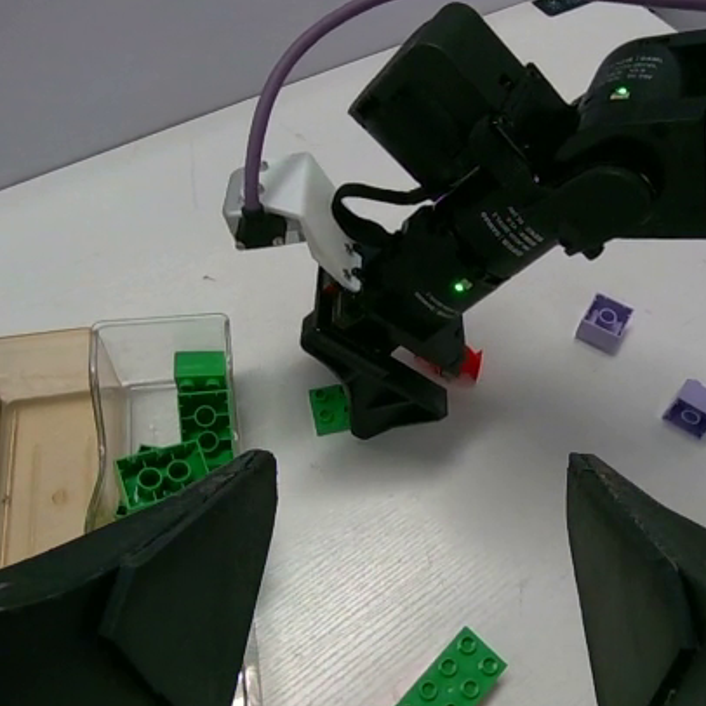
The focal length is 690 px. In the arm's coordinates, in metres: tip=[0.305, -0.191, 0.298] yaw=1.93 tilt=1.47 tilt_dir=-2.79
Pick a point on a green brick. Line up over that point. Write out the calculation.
Green brick: at (465, 672)
Spot straight below the gripper: (382, 693)
Gap right in the image ≈ 0.044 m
Gap up in the image ≈ 0.007 m
Image right, in the arm's axes = (cos(yaw), sin(yaw)) = (cos(1.93), sin(1.93)) = (-0.352, 0.936)
Image up, in the arm's axes = (-sin(yaw), cos(yaw)) = (-0.936, -0.352)
Move = gap right × image right + gap up × image up = 0.044 × (-0.352, 0.936) + 0.007 × (-0.936, -0.352) = (-0.022, 0.039) m
New position = tip + move = (0.305, -0.191) + (-0.022, 0.039) = (0.283, -0.152) m
Length of the move = √((-0.022)² + 0.039²) = 0.045 m
Lined up before the move (within 0.02 m)? 0.045 ≥ 0.02, so no
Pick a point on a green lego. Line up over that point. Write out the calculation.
Green lego: at (329, 406)
Spot straight below the gripper: (382, 693)
Gap right in the image ≈ -0.047 m
Gap up in the image ≈ 0.180 m
Image right, in the arm's axes = (cos(yaw), sin(yaw)) = (cos(1.93), sin(1.93)) = (-0.352, 0.936)
Image up, in the arm's axes = (-sin(yaw), cos(yaw)) = (-0.936, -0.352)
Move = gap right × image right + gap up × image up = -0.047 × (-0.352, 0.936) + 0.180 × (-0.936, -0.352) = (-0.152, -0.107) m
New position = tip + move = (0.305, -0.191) + (-0.152, -0.107) = (0.153, -0.298) m
Length of the move = √((-0.152)² + (-0.107)²) = 0.186 m
Lined up before the move (within 0.02 m)? 0.186 ≥ 0.02, so no
